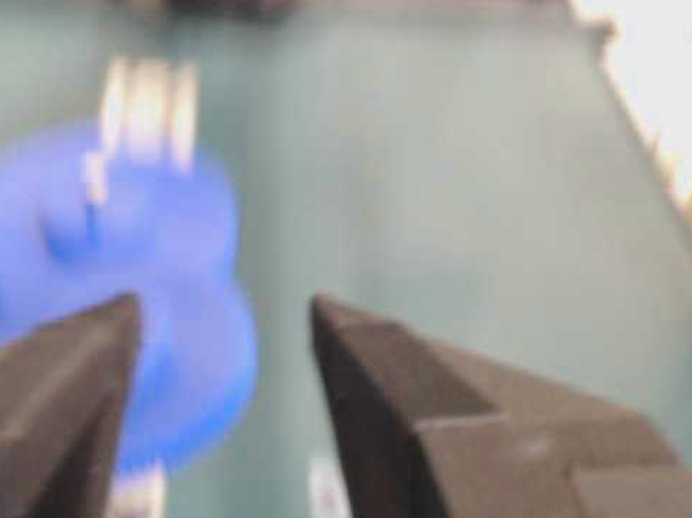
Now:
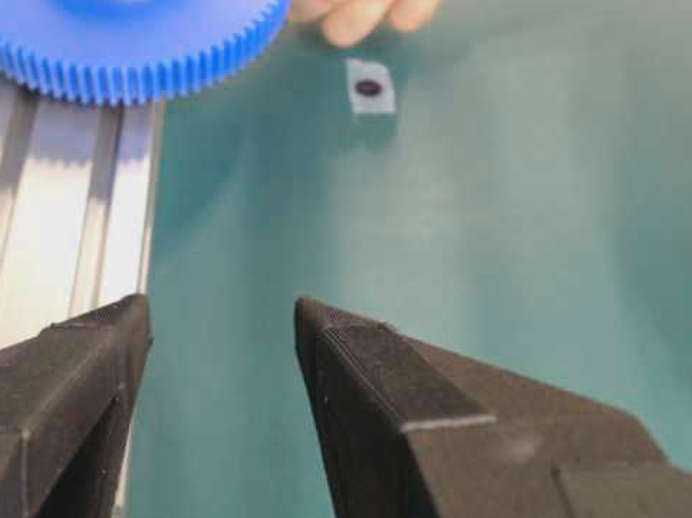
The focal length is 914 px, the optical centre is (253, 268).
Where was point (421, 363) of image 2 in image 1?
on the gripper
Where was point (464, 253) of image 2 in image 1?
out of view
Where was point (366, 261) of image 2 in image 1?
out of view
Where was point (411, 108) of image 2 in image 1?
hidden
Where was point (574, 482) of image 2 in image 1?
on the gripper
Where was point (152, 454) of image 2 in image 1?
out of view
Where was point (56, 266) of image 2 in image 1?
out of view
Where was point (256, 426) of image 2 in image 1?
out of view
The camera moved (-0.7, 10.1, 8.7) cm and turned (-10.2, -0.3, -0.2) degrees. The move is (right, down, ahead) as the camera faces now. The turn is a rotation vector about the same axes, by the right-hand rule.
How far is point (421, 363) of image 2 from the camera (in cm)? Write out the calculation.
Same point in image 1: it moves with the camera, so can't triangulate
Estimated depth ~ 11.9 cm
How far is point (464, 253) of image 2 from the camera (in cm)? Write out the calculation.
Same point in image 1: out of view, so can't triangulate
Estimated depth ~ 32.9 cm
